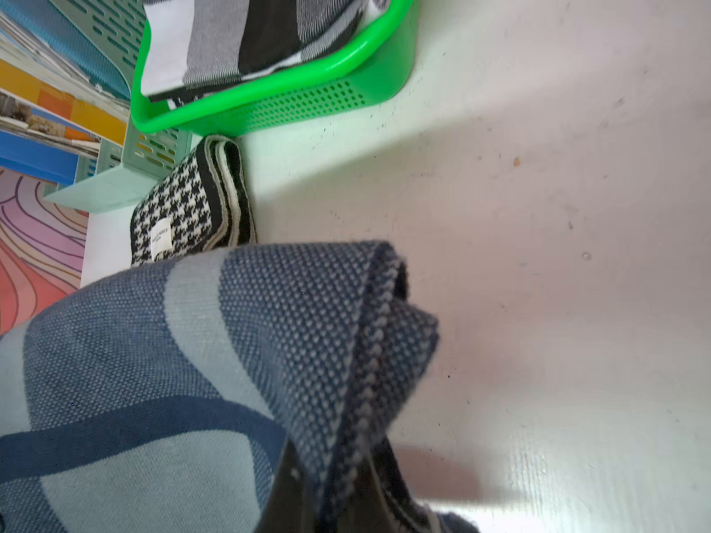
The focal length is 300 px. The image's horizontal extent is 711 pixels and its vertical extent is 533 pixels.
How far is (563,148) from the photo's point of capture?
0.226m

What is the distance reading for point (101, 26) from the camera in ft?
1.155

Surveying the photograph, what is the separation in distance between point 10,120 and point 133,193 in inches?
6.11

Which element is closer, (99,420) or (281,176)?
(99,420)

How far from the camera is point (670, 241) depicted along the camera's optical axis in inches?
7.62

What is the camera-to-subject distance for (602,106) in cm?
22.0

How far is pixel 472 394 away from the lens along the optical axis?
0.741ft

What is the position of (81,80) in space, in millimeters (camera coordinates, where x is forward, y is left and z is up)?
(338, 336, 213)

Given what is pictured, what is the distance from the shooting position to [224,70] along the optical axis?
10.75 inches

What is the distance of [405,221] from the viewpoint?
10.67 inches

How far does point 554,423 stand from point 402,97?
0.274 metres

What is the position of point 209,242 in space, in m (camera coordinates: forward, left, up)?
(0.301, 0.154, 0.024)

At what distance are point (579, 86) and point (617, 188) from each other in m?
0.076

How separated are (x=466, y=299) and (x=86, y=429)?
0.252m

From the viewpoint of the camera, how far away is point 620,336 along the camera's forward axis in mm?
196

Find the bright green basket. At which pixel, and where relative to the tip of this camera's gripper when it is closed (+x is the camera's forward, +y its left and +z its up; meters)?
[310,102], offset (0.192, 0.037, 0.199)

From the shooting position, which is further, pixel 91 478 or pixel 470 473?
pixel 470 473

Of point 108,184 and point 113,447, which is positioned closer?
point 113,447
